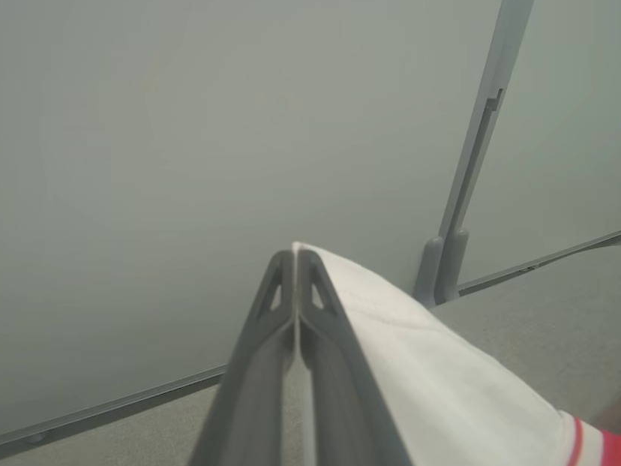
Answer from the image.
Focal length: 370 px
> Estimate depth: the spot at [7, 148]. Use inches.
~12.3 inches
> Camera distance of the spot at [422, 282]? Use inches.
~26.8 inches
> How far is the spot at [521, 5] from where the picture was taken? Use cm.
~50.1 centimeters
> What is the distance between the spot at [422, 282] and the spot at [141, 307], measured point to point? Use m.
~0.475 meters
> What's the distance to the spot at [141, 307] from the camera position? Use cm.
~45.8 centimeters
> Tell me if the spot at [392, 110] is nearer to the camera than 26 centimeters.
no
